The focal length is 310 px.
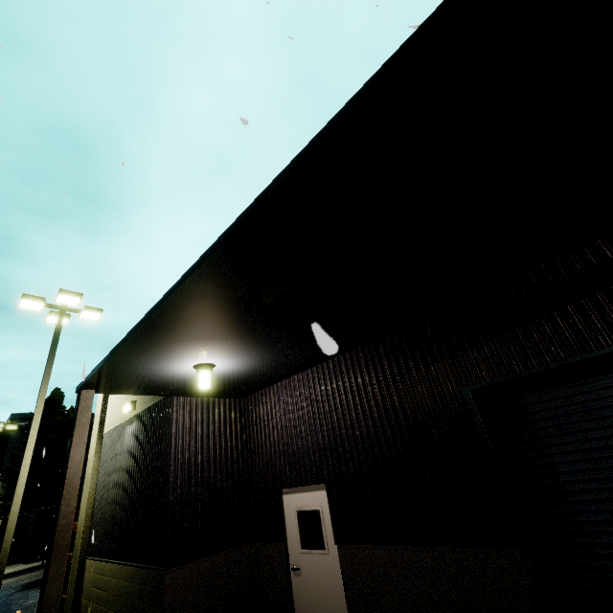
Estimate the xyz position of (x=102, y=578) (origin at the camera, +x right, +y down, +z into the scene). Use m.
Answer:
(-5.30, 7.07, 7.98)

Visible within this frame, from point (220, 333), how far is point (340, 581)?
5098 millimetres

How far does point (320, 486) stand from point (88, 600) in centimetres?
771

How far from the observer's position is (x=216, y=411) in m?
8.20

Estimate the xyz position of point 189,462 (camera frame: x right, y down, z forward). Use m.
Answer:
(-2.74, 3.64, 7.16)

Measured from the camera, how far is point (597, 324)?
12.9 feet

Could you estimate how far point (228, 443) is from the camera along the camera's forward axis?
26.3ft

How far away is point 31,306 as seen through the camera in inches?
433

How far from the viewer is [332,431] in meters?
6.41

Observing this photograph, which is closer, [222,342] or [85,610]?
[222,342]

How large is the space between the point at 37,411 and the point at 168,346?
330 inches

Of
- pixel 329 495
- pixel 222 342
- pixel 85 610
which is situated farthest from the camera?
pixel 85 610

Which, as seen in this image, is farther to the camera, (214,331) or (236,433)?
(236,433)

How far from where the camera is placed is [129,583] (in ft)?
22.6

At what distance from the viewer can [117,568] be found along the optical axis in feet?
24.7

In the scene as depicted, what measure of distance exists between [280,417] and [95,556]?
6.96 meters

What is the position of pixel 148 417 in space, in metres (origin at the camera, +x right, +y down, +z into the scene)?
(-4.27, 3.00, 8.31)

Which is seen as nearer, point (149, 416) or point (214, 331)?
point (214, 331)

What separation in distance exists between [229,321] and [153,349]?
1480mm

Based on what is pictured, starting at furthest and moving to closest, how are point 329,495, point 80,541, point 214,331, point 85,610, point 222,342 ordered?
point 80,541 → point 85,610 → point 329,495 → point 222,342 → point 214,331

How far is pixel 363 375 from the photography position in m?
6.20

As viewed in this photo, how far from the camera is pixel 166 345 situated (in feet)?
16.0

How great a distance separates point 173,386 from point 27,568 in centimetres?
2947
